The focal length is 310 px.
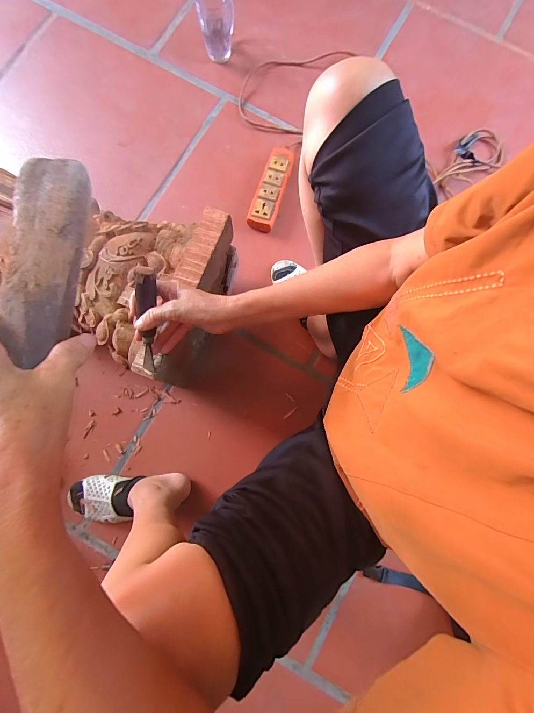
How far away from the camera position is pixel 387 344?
0.340 meters

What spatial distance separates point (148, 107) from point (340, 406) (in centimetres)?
86.9

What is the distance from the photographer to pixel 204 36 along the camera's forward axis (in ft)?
2.509

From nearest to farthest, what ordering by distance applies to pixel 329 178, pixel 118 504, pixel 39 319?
pixel 39 319
pixel 329 178
pixel 118 504

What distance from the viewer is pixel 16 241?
0.243 metres

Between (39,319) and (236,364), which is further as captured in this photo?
(236,364)

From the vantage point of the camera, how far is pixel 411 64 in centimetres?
80.3

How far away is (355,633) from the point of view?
1.992ft

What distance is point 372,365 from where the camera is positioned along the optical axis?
1.161ft

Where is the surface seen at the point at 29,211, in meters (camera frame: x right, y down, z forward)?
(-0.194, -0.118, 0.252)

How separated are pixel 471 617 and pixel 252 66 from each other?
112.2cm

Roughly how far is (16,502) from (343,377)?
1.095 ft

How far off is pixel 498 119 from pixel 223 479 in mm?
1109

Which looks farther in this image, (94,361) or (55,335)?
(94,361)

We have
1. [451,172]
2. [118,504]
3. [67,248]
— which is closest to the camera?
[67,248]

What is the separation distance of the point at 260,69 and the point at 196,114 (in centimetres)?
21.5

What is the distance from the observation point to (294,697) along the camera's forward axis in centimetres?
27.5

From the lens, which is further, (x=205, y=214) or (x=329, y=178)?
(x=205, y=214)

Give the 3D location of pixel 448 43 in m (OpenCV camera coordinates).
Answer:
(0.483, -0.834, 0.821)

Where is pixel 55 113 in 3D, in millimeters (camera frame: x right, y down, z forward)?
(-525, -603, 764)

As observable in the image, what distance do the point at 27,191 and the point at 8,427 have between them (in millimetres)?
207

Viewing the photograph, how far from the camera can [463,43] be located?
2.707 ft

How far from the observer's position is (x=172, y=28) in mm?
830
